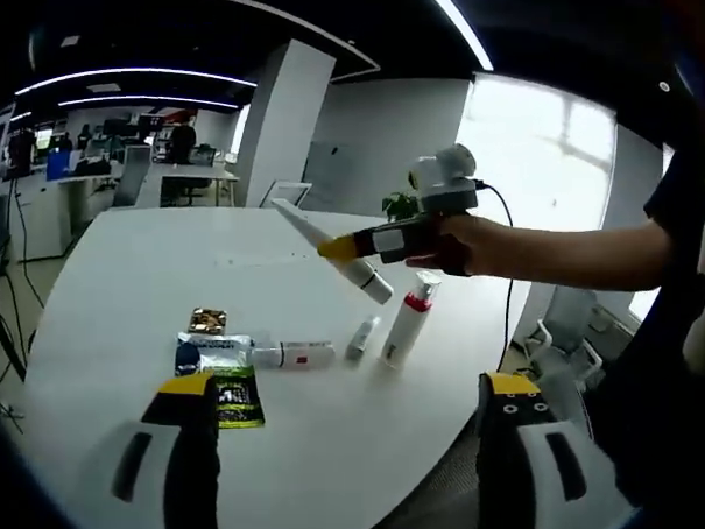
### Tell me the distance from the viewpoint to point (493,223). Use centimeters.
~23.2 cm.

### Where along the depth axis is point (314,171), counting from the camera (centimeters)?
~371.7 cm.

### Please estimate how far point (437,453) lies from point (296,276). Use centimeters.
~49.3 cm.

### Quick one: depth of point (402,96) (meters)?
~2.612 m.

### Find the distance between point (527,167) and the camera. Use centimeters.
~185.5 cm.

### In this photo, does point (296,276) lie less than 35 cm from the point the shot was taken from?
No.

